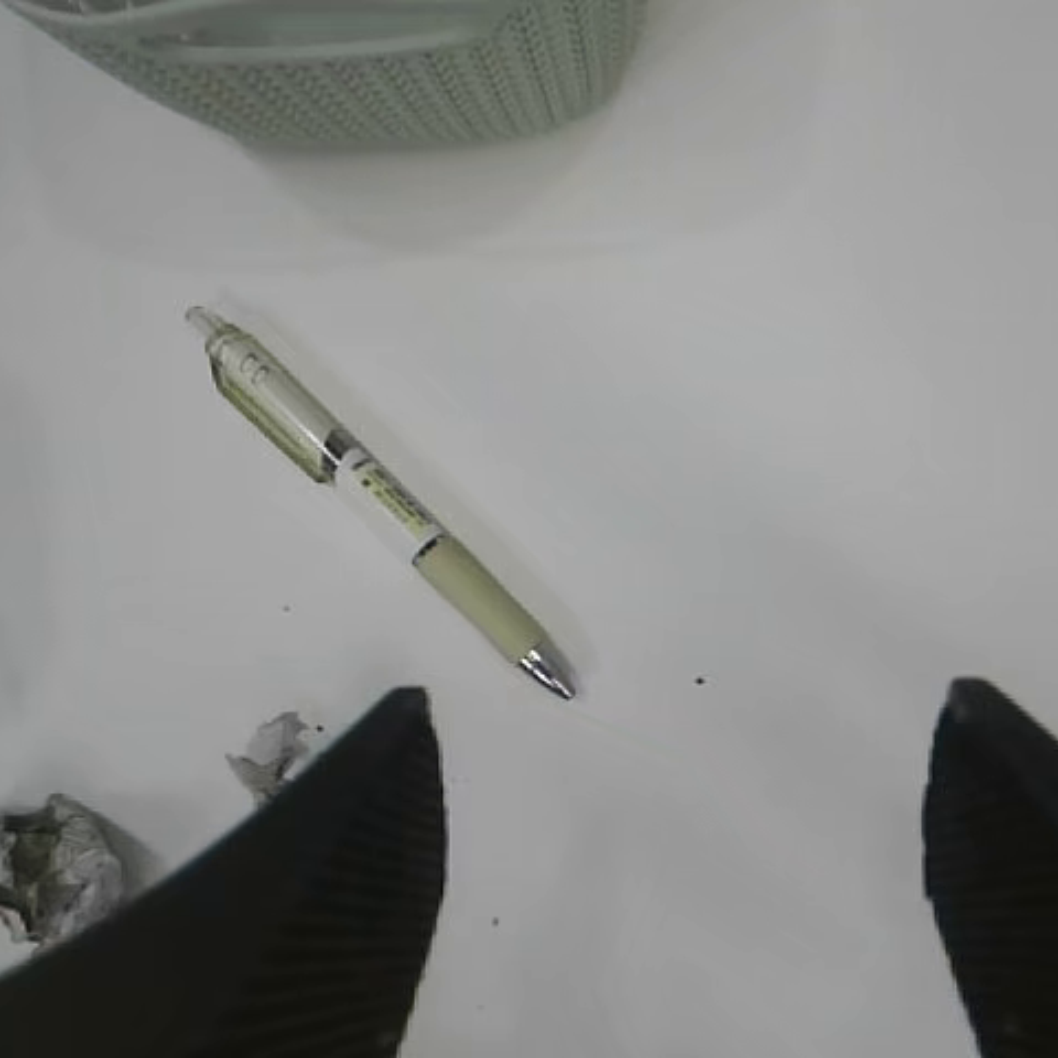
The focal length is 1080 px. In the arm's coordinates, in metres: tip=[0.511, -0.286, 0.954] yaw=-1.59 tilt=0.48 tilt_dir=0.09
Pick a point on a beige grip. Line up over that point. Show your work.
Beige grip: pixel (450, 567)
Spot straight below the gripper: (700, 615)
Gap right in the picture: about -0.064 m
Gap up in the picture: about 0.014 m
Picture right, in the arm's axes = (cos(yaw), sin(yaw)) = (cos(-1.59), sin(-1.59)) = (-0.019, -1.000)
Picture up, in the arm's axes = (-sin(yaw), cos(yaw)) = (1.000, -0.019)
Move = gap right * picture right + gap up * picture up = -0.064 * (-0.019, -1.000) + 0.014 * (1.000, -0.019) = (0.015, 0.064) m
New position = tip + move = (0.511, -0.286) + (0.015, 0.064) = (0.526, -0.222) m
Length of the move = sqrt(0.015^2 + 0.064^2) = 0.066 m
Lined up to begin with (within 0.02 m)? 0.066 >= 0.02, so no
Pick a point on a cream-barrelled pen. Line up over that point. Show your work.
Cream-barrelled pen: pixel (258, 386)
Spot straight below the gripper: (700, 615)
Gap right in the picture: about -0.117 m
Gap up in the picture: about 0.062 m
Picture right, in the arm's axes = (cos(yaw), sin(yaw)) = (cos(-1.59), sin(-1.59)) = (-0.019, -1.000)
Picture up, in the arm's axes = (-sin(yaw), cos(yaw)) = (1.000, -0.019)
Move = gap right * picture right + gap up * picture up = -0.117 * (-0.019, -1.000) + 0.062 * (1.000, -0.019) = (0.064, 0.116) m
New position = tip + move = (0.511, -0.286) + (0.064, 0.116) = (0.575, -0.170) m
Length of the move = sqrt(0.064^2 + 0.116^2) = 0.132 m
Lined up to begin with (within 0.02 m)? 0.132 >= 0.02, so no
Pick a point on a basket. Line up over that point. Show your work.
Basket: pixel (270, 71)
Spot straight below the gripper: (700, 615)
Gap right in the picture: about -0.091 m
Gap up in the picture: about 0.122 m
Picture right, in the arm's axes = (cos(yaw), sin(yaw)) = (cos(-1.59), sin(-1.59)) = (-0.019, -1.000)
Picture up, in the arm's axes = (-sin(yaw), cos(yaw)) = (1.000, -0.019)
Move = gap right * picture right + gap up * picture up = -0.091 * (-0.019, -1.000) + 0.122 * (1.000, -0.019) = (0.124, 0.089) m
New position = tip + move = (0.511, -0.286) + (0.124, 0.089) = (0.635, -0.197) m
Length of the move = sqrt(0.124^2 + 0.089^2) = 0.153 m
Lined up to begin with (within 0.02 m)? 0.153 >= 0.02, so no
